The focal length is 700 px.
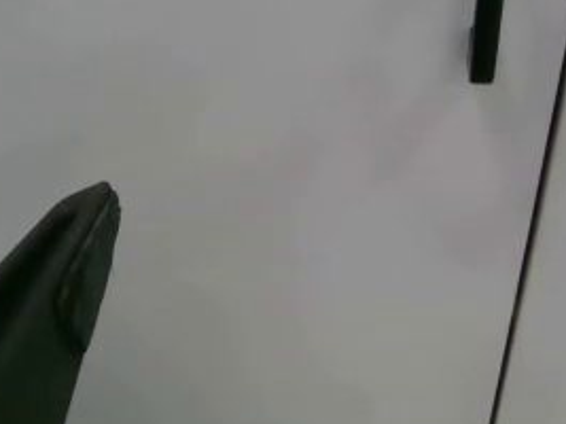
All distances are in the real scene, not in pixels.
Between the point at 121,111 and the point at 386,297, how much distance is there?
0.183 m

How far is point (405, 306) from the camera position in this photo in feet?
1.346

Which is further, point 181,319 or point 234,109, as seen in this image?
point 181,319

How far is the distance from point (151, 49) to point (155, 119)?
0.132 ft

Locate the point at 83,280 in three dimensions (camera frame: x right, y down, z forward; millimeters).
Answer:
(-30, 11, 107)

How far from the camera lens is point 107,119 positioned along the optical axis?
1.196 feet

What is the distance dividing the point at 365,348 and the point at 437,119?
18.3 cm

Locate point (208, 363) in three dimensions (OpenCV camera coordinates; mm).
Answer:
(-52, 108, 493)

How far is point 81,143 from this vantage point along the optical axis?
380 millimetres

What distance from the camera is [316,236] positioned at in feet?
1.274

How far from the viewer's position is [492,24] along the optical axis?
0.267m

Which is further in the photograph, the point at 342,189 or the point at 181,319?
the point at 181,319

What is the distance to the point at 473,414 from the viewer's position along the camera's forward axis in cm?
46.7

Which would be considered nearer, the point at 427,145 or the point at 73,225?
the point at 73,225

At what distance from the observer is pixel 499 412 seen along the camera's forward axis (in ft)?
1.500

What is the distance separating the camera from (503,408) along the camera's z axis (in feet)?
1.487

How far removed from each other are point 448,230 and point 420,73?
0.312 feet

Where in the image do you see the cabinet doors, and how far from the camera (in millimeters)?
[299,157], 354 millimeters
